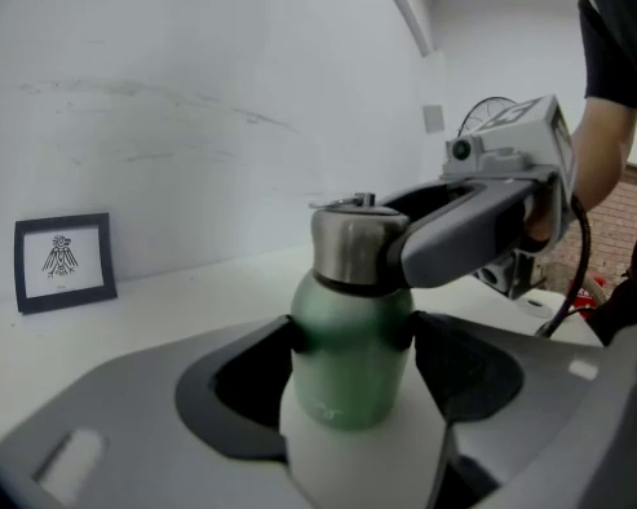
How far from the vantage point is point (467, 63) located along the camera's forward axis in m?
0.771

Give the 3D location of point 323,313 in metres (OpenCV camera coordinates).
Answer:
(0.002, 0.030, 0.101)

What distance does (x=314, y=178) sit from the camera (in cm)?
48.4

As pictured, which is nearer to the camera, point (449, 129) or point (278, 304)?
point (278, 304)

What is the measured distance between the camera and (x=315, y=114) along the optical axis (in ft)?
1.390

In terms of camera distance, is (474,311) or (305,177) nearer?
(474,311)

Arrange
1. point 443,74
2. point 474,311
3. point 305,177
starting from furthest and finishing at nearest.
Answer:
point 443,74, point 305,177, point 474,311

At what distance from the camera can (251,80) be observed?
0.940 ft

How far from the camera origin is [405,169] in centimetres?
94.0

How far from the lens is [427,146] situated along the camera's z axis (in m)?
1.177

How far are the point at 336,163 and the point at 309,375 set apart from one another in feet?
1.772

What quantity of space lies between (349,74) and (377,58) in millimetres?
274

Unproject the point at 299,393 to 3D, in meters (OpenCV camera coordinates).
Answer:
(-0.016, 0.100, 0.130)

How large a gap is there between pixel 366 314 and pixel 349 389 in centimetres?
5.4

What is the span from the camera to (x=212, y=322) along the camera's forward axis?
0.210m

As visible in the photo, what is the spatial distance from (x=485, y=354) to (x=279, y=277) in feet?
0.993

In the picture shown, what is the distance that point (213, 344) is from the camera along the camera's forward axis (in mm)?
79
